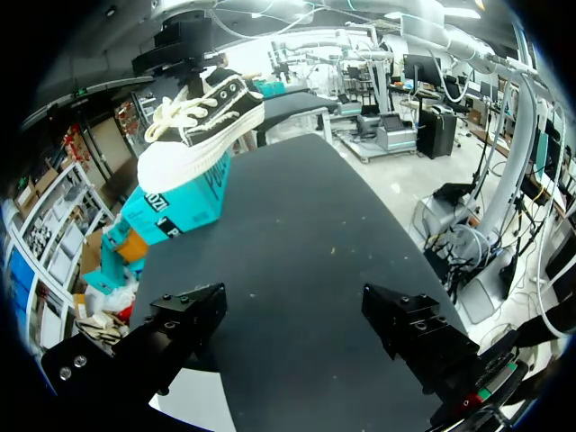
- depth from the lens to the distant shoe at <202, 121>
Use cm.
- 18.4 centimeters
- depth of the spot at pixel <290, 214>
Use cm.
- 43.8 centimeters
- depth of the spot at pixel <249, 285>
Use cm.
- 33.0 centimeters
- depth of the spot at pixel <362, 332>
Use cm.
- 23.0 centimeters
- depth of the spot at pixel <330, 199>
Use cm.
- 44.4 centimeters
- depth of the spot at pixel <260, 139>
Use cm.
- 134.4 centimeters
